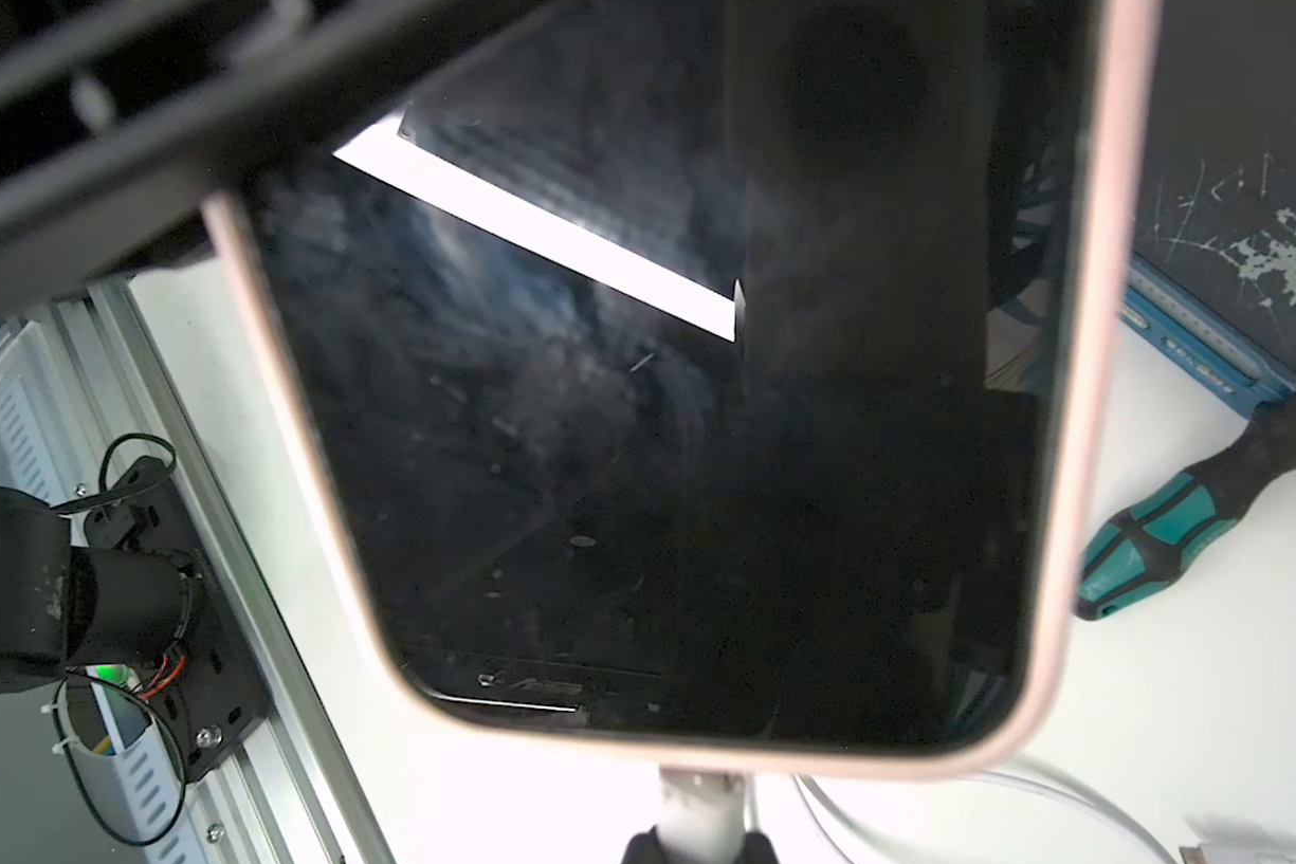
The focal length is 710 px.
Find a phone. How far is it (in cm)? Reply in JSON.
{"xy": [687, 301], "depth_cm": 6.3}
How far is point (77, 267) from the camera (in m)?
0.06
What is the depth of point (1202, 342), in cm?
27.9
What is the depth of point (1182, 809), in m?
0.27
